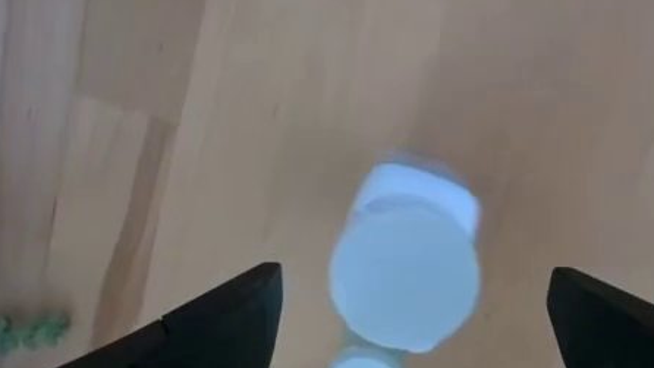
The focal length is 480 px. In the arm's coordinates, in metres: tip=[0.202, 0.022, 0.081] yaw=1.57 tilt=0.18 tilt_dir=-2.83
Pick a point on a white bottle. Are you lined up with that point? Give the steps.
White bottle: at (403, 260)
Spot straight below the gripper: (416, 276)
Offset right in the image ~ -0.003 m
Offset up in the image ~ 0.004 m
Image right, in the arm's axes = (cos(yaw), sin(yaw)) = (cos(1.57), sin(1.57)) = (0.001, 1.000)
Image up, in the arm's axes = (-sin(yaw), cos(yaw)) = (-1.000, 0.001)
Move = offset right * image right + offset up * image up = -0.003 * (0.001, 1.000) + 0.004 * (-1.000, 0.001) = (-0.004, -0.003) m
Target = tip + move = (0.202, 0.022) + (-0.004, -0.003) = (0.198, 0.019) m
Length of the move = sqrt((-0.004)**2 + (-0.003)**2) = 0.005 m
Lined up (within 0.02 m)? 0.005 < 0.02, so yes
